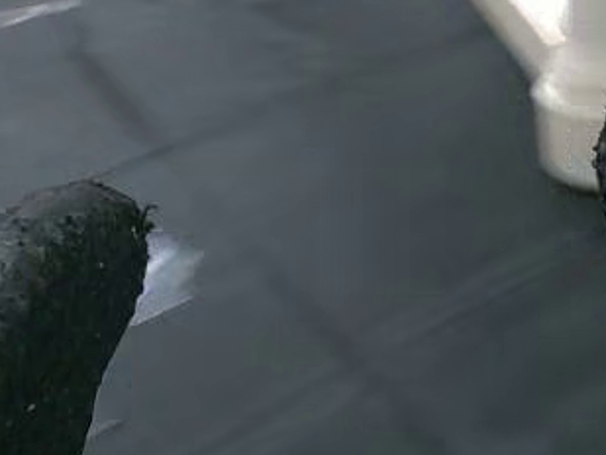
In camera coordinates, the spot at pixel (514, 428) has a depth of 24 cm.
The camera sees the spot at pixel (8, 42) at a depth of 59 cm.
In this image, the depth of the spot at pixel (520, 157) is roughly 35 cm.
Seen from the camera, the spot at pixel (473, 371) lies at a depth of 26 cm.
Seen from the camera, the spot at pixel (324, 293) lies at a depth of 30 cm.
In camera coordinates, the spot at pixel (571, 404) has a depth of 24 cm.
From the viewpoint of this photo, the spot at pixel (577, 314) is 27 cm away.
